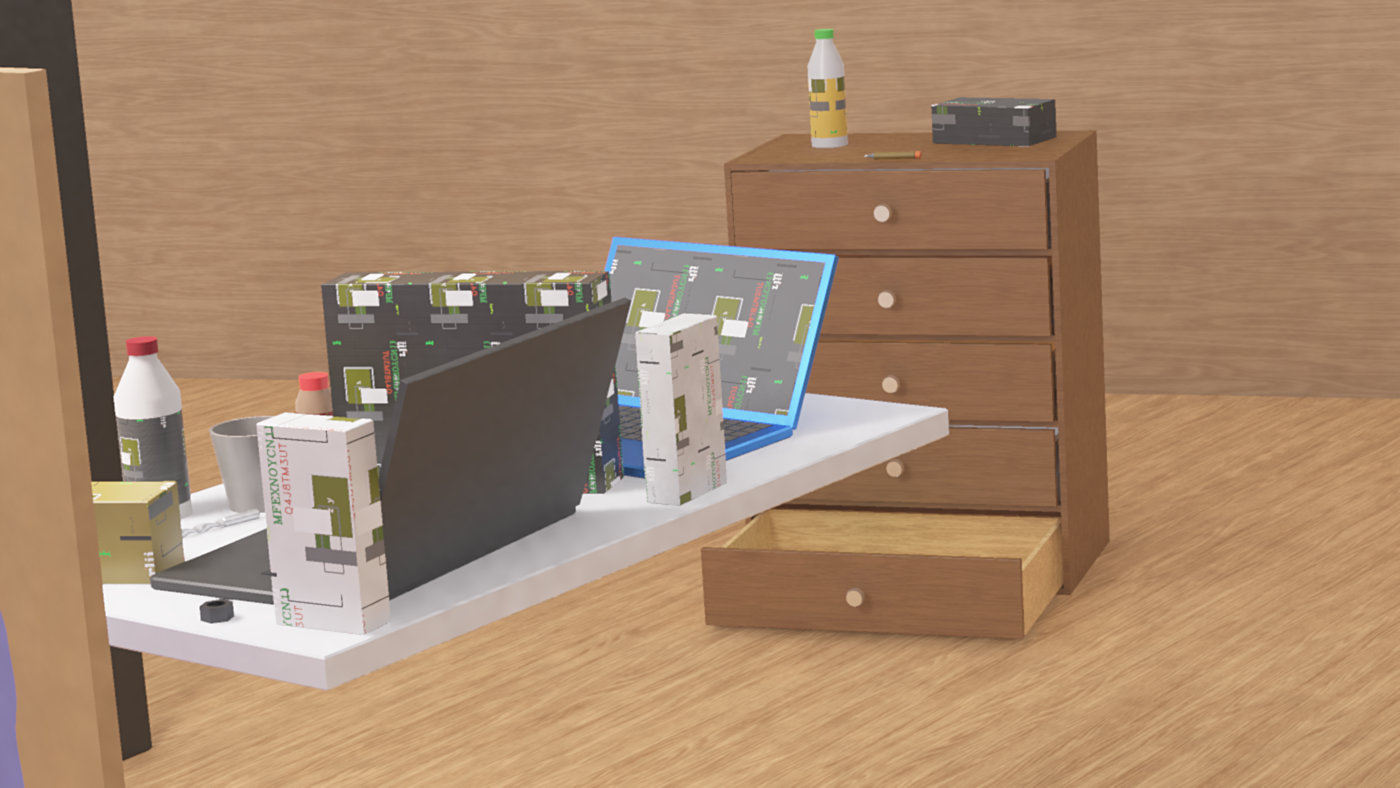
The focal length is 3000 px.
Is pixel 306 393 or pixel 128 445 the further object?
pixel 306 393

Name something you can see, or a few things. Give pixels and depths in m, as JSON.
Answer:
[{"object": "box", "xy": [324, 522], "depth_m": 2.496}]

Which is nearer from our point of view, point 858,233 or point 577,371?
point 577,371

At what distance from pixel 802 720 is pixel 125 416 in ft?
4.905

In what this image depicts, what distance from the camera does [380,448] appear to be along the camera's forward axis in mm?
2962

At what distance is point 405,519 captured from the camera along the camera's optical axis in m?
2.563

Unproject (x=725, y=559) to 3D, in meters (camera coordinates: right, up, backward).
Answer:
(0.038, -0.249, -4.518)

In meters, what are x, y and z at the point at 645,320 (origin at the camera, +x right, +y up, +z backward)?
(-0.059, 0.079, -3.236)

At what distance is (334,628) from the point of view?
251.7 centimetres

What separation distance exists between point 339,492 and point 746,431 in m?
0.680

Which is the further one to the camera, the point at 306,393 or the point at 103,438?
the point at 103,438

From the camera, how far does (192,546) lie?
281.2 centimetres

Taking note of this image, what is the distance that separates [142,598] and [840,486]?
2164 millimetres

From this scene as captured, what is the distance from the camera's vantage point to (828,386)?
183.55 inches

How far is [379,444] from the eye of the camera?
9.716ft

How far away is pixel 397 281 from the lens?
9.607 ft

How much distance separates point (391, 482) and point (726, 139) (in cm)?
359.5

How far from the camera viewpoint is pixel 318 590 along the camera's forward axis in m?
2.516
